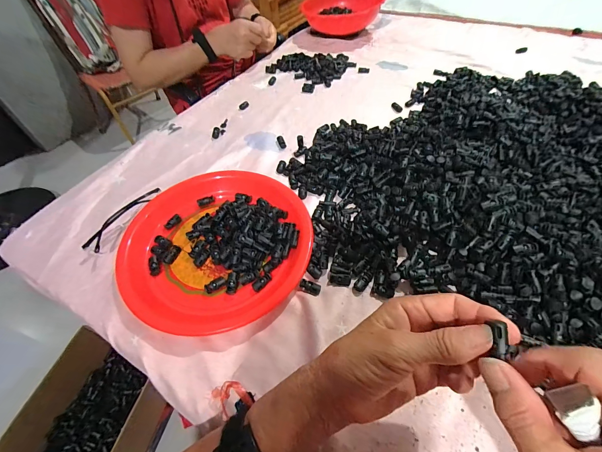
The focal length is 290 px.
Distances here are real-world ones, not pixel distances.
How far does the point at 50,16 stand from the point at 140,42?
84.3 centimetres

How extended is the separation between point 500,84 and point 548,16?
0.504 m

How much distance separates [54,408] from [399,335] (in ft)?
2.765

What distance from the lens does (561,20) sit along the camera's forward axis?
0.845 meters

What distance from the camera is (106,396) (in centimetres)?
68.1

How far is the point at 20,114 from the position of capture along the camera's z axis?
118.3cm

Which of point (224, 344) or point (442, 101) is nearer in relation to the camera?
point (224, 344)

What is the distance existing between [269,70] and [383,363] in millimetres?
733

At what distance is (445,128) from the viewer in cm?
49.4

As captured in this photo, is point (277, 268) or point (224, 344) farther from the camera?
point (277, 268)

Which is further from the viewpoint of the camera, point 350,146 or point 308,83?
point 308,83

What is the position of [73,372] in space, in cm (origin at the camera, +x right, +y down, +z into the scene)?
(-53.3, 34.1, 67.2)

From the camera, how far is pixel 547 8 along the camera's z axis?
0.891m

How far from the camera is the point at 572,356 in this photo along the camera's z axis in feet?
0.521

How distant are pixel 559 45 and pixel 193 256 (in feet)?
3.165

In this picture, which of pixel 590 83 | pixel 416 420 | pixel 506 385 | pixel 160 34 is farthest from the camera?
pixel 160 34

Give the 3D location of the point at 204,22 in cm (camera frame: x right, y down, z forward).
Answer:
(-26.2, -55.0, 77.4)

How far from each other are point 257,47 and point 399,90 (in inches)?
15.35

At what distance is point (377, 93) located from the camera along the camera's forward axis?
64.5 cm

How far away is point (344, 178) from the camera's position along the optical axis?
1.523ft

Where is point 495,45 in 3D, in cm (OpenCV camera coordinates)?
(49.8, -46.3, 74.0)

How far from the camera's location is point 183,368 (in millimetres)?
322

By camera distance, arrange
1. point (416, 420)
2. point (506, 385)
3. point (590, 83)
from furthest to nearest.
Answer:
point (590, 83) > point (416, 420) > point (506, 385)
